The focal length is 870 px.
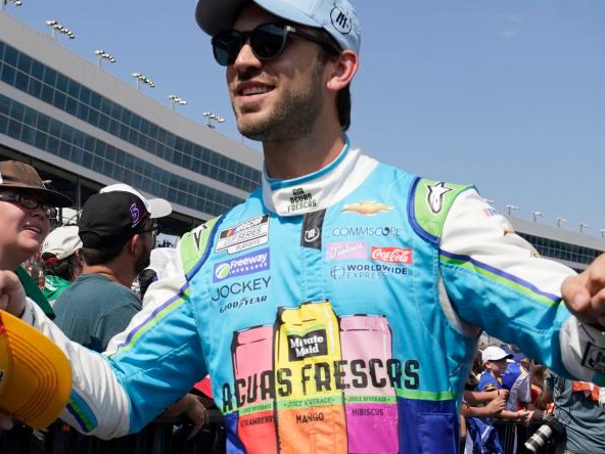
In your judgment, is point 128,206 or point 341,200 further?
point 128,206

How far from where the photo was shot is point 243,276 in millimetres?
2357

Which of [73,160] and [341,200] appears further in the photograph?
[73,160]

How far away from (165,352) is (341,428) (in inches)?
24.1

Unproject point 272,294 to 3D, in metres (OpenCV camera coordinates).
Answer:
(-0.08, 0.18, 2.28)

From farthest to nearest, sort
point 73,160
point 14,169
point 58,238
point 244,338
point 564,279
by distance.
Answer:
1. point 73,160
2. point 58,238
3. point 14,169
4. point 244,338
5. point 564,279

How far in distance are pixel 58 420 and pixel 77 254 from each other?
115 inches

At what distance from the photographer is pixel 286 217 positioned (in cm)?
243

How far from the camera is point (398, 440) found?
2.09 m

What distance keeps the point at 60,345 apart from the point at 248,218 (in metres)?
0.65

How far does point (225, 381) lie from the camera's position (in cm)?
232

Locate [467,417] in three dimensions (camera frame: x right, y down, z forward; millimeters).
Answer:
(1520, 1758, 8133)

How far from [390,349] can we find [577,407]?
7.12 metres

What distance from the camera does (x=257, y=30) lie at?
8.20 ft

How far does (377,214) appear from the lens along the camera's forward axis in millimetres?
2293

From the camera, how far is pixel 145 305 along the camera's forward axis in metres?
2.56

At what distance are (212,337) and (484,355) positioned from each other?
7989mm

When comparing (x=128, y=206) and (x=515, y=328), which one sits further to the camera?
(x=128, y=206)

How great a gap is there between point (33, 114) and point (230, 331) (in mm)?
48798

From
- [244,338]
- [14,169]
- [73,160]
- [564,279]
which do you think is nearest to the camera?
[564,279]

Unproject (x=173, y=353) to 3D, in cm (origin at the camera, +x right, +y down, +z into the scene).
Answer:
(-37, 36, 247)

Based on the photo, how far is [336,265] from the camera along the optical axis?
2239 millimetres

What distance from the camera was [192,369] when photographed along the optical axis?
2525 mm
